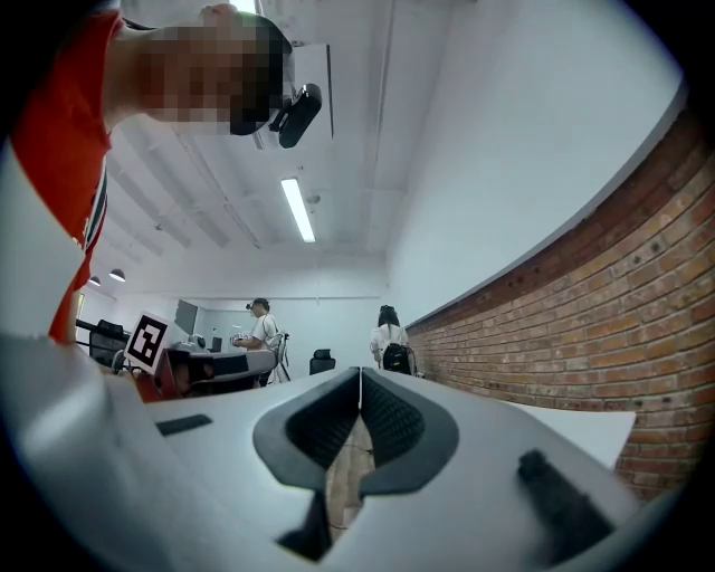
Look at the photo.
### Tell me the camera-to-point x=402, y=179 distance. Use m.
2.05

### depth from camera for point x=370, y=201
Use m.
2.47

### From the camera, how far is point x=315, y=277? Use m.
3.50

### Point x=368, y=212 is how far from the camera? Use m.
2.69

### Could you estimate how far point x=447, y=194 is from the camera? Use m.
1.21

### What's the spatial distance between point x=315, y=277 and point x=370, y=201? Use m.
1.90

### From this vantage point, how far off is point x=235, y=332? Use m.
3.04

